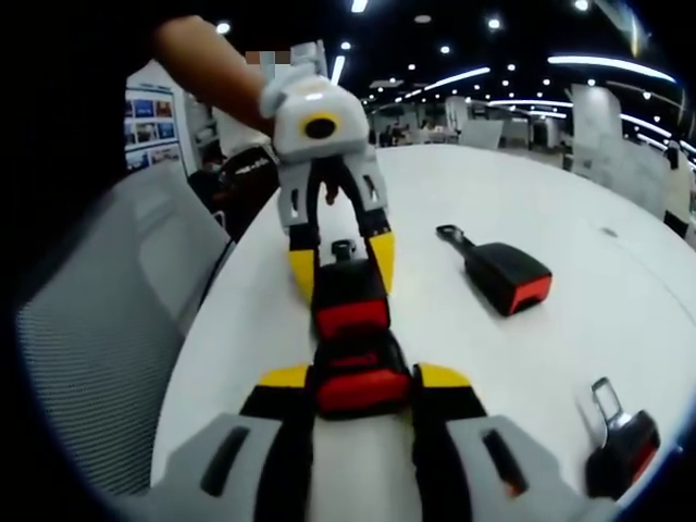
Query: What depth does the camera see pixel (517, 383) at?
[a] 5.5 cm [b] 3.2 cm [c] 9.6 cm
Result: c
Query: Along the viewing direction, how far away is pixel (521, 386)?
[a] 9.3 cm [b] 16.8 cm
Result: a
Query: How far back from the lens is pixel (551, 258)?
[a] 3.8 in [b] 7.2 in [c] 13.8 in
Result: b
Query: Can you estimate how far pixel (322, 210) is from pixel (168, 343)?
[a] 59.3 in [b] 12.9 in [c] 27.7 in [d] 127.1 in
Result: b
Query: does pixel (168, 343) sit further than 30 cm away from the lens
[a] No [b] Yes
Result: a
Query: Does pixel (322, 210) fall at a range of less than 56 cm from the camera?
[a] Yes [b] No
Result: a
